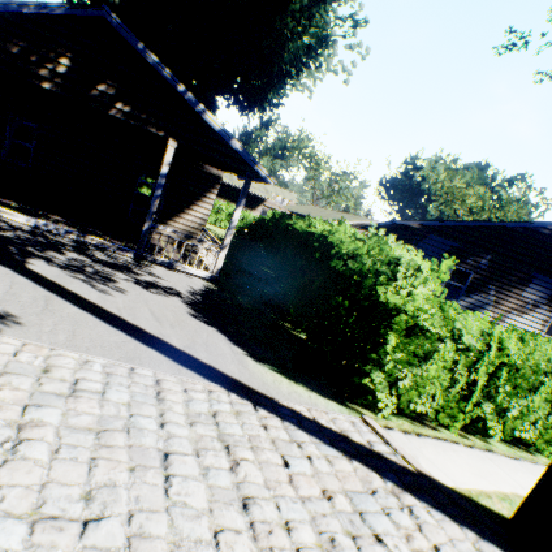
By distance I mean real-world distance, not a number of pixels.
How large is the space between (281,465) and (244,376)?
241 cm

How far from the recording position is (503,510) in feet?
18.4

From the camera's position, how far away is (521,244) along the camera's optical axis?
20.5m

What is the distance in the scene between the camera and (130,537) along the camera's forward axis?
9.34 ft

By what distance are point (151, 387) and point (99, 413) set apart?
109 centimetres

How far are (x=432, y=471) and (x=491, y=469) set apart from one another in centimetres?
167

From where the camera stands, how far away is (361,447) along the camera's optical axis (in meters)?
5.92

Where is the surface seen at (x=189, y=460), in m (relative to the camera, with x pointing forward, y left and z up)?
(3.96, 0.88, -1.86)

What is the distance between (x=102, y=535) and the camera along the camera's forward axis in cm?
275

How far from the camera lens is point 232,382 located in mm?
6451

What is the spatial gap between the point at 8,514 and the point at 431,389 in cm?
678

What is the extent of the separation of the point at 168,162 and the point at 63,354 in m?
8.39

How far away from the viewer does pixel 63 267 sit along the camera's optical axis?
8806mm

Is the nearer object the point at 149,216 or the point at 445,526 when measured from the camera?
the point at 445,526

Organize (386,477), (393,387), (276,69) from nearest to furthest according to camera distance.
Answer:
(386,477) < (393,387) < (276,69)

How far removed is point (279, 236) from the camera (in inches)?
959

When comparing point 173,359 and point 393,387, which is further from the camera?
point 393,387

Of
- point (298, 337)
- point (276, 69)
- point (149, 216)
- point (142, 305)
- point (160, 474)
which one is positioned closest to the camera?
point (160, 474)

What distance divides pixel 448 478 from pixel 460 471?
52 cm

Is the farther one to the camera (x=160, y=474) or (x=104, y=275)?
(x=104, y=275)

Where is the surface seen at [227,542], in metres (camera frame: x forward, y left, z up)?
(3.20, 0.40, -2.19)

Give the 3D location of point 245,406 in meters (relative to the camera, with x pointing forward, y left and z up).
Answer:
(5.74, 0.45, -1.86)

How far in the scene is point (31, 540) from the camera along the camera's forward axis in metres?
2.49
